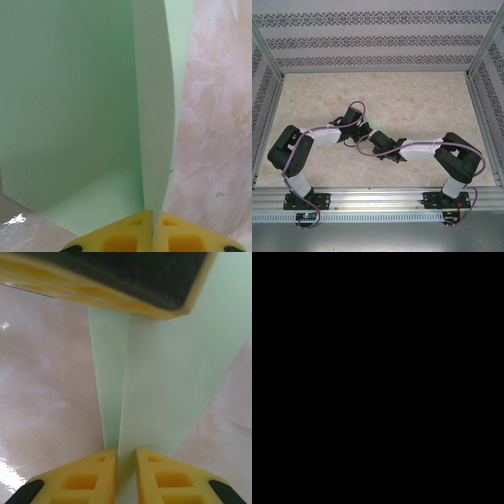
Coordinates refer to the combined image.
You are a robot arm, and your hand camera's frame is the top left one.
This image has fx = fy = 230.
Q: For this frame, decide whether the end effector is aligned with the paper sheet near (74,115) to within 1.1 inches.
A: no
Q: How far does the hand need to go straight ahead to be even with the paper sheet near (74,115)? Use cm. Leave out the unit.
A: 2.3
